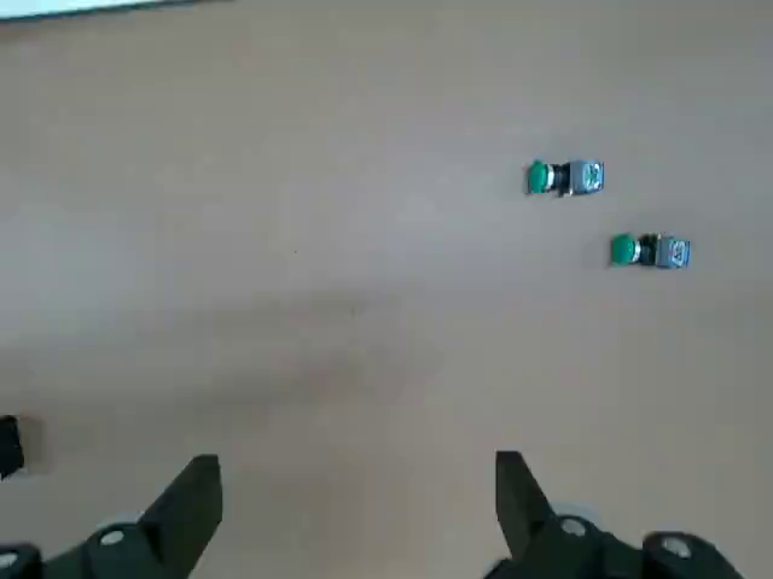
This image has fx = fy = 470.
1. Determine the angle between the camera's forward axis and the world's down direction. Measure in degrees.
5
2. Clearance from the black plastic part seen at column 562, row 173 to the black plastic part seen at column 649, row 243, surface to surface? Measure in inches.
4.1
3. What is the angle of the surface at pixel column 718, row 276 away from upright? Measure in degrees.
90
